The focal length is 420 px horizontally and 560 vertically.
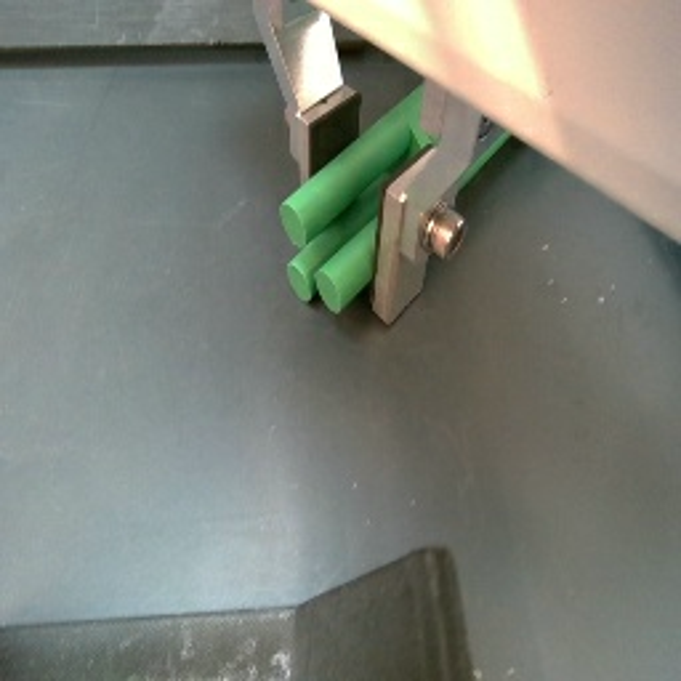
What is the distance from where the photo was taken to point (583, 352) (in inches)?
5.39

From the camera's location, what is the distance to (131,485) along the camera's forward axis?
117mm

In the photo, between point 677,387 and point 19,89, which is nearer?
point 677,387

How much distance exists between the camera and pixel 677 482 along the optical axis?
0.116m

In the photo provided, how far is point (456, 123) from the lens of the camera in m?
0.104

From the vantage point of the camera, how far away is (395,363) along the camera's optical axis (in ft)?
0.445

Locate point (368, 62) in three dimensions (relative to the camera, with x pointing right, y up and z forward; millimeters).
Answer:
(19, 114, 224)

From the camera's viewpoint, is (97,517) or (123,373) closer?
(97,517)

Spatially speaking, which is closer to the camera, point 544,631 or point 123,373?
point 544,631

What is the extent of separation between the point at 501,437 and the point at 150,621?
10.0 cm

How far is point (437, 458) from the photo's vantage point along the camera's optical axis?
120mm

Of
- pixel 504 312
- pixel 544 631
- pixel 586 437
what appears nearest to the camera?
pixel 544 631

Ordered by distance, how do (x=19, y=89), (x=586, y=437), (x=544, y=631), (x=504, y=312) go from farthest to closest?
(x=19, y=89) → (x=504, y=312) → (x=586, y=437) → (x=544, y=631)

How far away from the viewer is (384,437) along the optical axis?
0.123m

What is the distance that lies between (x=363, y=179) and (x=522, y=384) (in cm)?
7.2

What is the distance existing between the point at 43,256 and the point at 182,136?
0.235 ft

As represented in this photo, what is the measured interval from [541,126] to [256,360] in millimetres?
96

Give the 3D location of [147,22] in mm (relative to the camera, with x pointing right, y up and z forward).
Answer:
(-97, 126, 216)

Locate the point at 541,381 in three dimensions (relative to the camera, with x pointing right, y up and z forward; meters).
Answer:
(0.066, -0.009, 0.132)

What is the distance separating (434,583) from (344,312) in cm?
8.5

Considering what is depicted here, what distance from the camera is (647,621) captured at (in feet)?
0.331

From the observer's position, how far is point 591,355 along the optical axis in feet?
0.447
